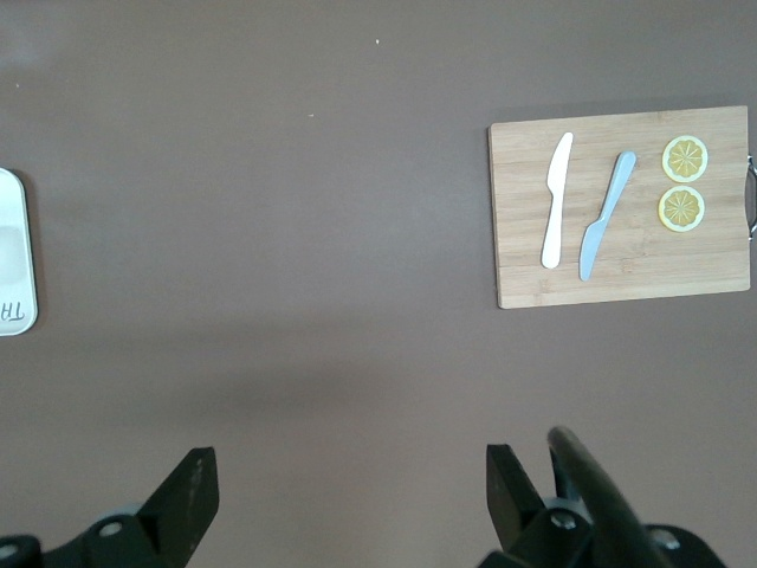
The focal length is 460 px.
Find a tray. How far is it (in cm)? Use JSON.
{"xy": [15, 255], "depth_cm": 60.2}
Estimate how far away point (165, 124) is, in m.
0.593
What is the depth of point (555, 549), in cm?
9.4
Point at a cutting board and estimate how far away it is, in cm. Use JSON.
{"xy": [521, 271], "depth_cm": 59.6}
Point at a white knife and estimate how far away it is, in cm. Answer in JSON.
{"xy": [556, 198], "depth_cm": 58.9}
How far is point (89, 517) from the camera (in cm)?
62.8
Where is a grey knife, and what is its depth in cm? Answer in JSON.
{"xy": [606, 214], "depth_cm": 59.1}
